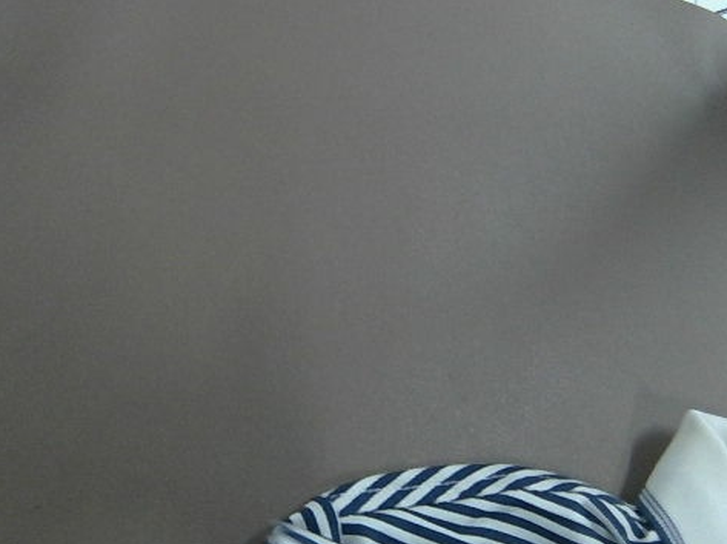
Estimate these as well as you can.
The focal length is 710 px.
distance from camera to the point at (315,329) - 9.3 inches
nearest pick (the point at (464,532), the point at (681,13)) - the point at (464,532)
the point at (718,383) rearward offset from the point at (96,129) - 1.9 inches
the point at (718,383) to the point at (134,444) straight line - 8.7 inches
